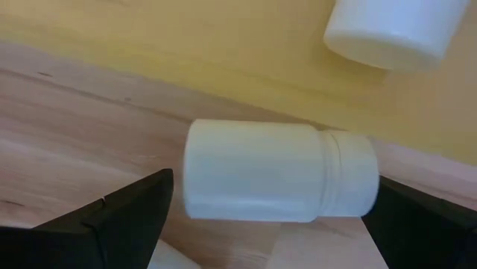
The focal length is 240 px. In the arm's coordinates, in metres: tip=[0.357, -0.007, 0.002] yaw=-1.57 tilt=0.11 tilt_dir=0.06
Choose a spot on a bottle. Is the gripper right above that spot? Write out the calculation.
Bottle: at (279, 172)
Spot straight below the gripper: (263, 177)
Offset right in the picture ~ 0.004 m
Offset up in the picture ~ 0.012 m
Picture right, in the arm's axes = (cos(yaw), sin(yaw)) = (cos(-1.57), sin(-1.57)) = (0.001, -1.000)
Picture up, in the arm's axes = (-sin(yaw), cos(yaw)) = (1.000, 0.001)
Move = offset right * picture right + offset up * picture up = 0.004 * (0.001, -1.000) + 0.012 * (1.000, 0.001) = (0.012, -0.004) m
New position = tip + move = (0.357, -0.007) + (0.012, -0.004) = (0.369, -0.011) m
Length of the move = sqrt(0.012**2 + (-0.004)**2) = 0.013 m
Lined up (within 0.02 m)? 0.013 < 0.02, so yes
